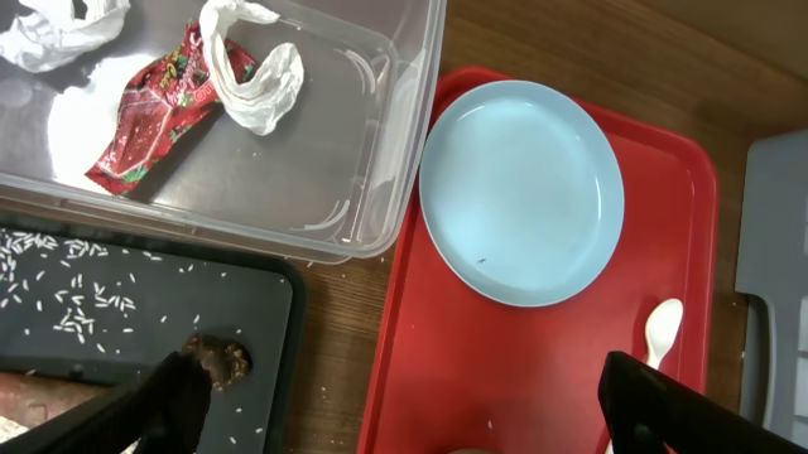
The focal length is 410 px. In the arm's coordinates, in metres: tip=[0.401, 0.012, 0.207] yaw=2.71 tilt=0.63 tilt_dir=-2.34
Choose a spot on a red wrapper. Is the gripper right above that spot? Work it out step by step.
Red wrapper: pixel (169, 98)
Spot straight below the gripper: (334, 312)
Offset right in the picture ≈ -0.116 m
Offset up in the picture ≈ 0.142 m
Picture right, in the arm's axes = (cos(yaw), sin(yaw)) = (cos(2.71), sin(2.71)) = (-0.908, 0.418)
Picture up, in the arm's axes = (-sin(yaw), cos(yaw)) = (-0.418, -0.908)
Move = offset right × picture right + offset up × picture up = -0.116 × (-0.908, 0.418) + 0.142 × (-0.418, -0.908) = (0.046, -0.177) m
New position = tip + move = (0.401, 0.012) + (0.046, -0.177) = (0.447, -0.165) m
Distance to move = √(0.046² + (-0.177)²) = 0.183 m
Lined up (within 0.02 m)? 0.183 ≥ 0.02, so no
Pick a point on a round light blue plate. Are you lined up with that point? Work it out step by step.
Round light blue plate: pixel (523, 182)
Spot straight below the gripper: (334, 312)
Offset right in the picture ≈ 0.155 m
Offset up in the picture ≈ 0.109 m
Picture right, in the arm's axes = (cos(yaw), sin(yaw)) = (cos(2.71), sin(2.71)) = (-0.908, 0.418)
Picture up, in the arm's axes = (-sin(yaw), cos(yaw)) = (-0.418, -0.908)
Move = offset right × picture right + offset up × picture up = 0.155 × (-0.908, 0.418) + 0.109 × (-0.418, -0.908) = (-0.186, -0.034) m
New position = tip + move = (0.401, 0.012) + (-0.186, -0.034) = (0.215, -0.022) m
Distance to move = √((-0.186)² + (-0.034)²) = 0.189 m
Lined up (within 0.02 m)? 0.189 ≥ 0.02, so no
